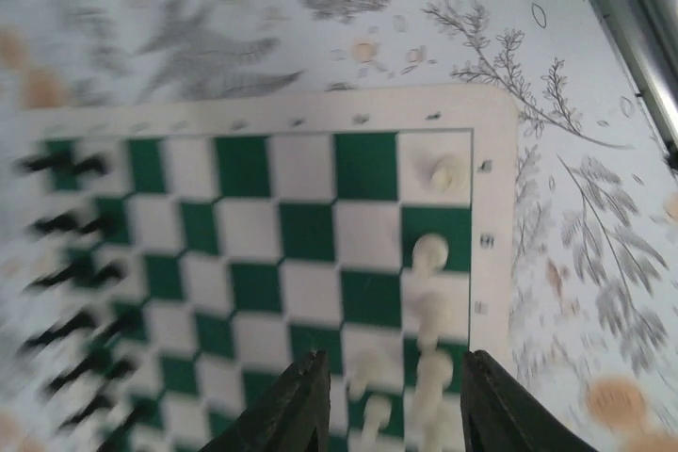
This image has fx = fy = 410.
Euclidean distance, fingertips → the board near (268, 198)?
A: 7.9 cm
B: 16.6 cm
B
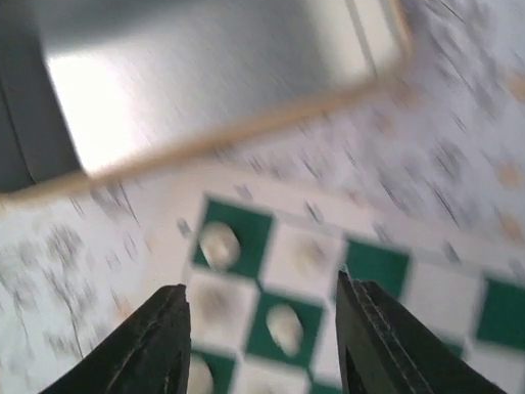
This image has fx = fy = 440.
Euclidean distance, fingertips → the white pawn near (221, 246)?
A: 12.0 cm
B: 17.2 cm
A
